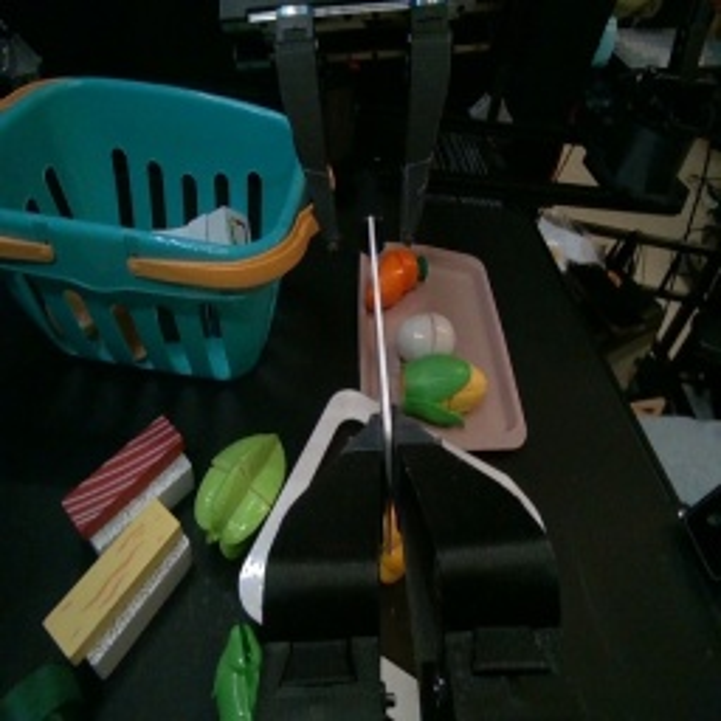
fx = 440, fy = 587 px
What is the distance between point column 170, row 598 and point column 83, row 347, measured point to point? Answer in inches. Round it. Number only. 7
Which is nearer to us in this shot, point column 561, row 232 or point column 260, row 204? point column 260, row 204
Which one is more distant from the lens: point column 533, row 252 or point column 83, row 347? point column 533, row 252
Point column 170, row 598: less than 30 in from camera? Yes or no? yes
